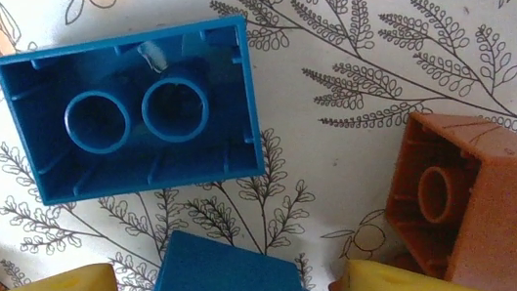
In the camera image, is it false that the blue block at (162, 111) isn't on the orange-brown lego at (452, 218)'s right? no
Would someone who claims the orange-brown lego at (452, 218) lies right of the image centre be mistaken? no
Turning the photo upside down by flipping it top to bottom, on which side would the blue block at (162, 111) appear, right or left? left
